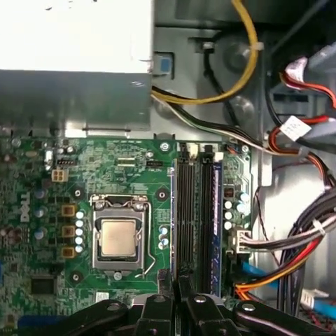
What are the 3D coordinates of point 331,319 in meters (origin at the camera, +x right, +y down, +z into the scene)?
(0.126, 0.116, 0.214)

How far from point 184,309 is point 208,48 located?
9.08 inches

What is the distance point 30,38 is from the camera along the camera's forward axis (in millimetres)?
105

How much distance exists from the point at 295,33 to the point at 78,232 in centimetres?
23.9

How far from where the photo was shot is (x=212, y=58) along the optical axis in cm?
26.6

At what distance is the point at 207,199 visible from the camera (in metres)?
0.247

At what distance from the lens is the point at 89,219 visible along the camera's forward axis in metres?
0.243

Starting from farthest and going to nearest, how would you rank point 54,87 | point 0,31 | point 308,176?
point 308,176, point 54,87, point 0,31

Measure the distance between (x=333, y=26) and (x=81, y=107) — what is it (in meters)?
0.164

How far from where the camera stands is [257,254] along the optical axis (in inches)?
10.37

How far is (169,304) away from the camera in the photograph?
0.100 meters

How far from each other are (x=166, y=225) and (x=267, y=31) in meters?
0.203

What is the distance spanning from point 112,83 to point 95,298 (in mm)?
200

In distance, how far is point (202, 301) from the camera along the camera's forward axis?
101mm

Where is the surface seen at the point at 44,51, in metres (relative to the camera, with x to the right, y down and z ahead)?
(-0.048, -0.045, 0.105)

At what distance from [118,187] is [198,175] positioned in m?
0.072

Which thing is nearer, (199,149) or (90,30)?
(90,30)

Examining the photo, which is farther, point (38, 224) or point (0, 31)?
point (38, 224)

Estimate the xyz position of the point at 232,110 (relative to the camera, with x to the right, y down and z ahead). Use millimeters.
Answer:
(61, -54, 264)

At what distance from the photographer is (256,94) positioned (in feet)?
0.878

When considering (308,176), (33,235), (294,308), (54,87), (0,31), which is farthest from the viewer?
(308,176)

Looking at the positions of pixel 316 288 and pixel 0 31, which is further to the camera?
pixel 316 288

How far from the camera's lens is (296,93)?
264 millimetres
